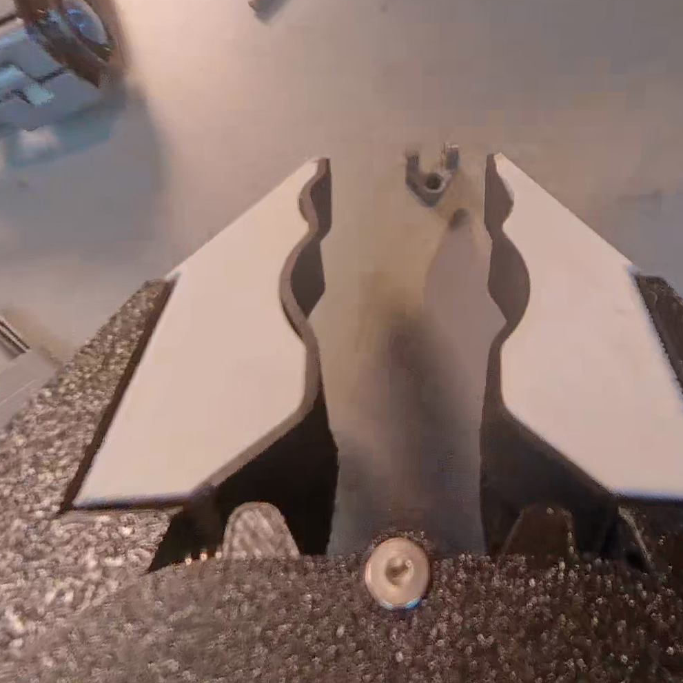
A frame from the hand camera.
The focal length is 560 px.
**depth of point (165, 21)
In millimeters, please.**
About 183 millimeters.

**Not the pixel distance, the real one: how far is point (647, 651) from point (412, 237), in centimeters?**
About 13.1 centimeters.

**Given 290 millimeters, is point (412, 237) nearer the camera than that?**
Yes.

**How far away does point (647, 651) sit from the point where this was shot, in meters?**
About 0.051 meters.

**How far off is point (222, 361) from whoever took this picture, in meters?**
About 0.084 meters.

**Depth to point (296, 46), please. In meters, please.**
About 0.179 meters.

